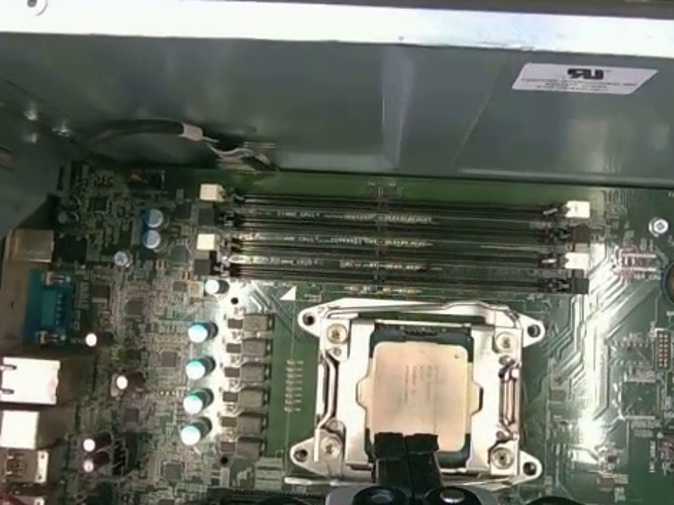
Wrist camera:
Compute the norm of the vector from the cpu at [418, 385] to the spot at [637, 180].
a. 32.7 cm b. 12.3 cm c. 53.3 cm d. 20.0 cm
b
Guess how far the spot at [637, 180] is from the lens.
a. 38.0 cm b. 22.6 cm c. 13.4 cm
b
Quick one: depth of the spot at [225, 498]?
a. 42.2 cm b. 23.7 cm
b
